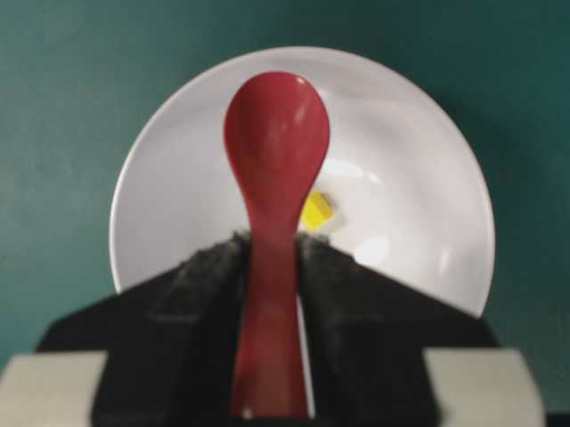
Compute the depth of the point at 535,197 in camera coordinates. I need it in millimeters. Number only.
280
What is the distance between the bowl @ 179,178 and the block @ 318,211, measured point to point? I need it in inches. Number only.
2.7
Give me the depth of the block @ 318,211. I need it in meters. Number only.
0.279
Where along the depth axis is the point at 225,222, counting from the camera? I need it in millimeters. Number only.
289
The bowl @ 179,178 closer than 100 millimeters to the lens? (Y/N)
N
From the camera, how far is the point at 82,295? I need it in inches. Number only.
12.4
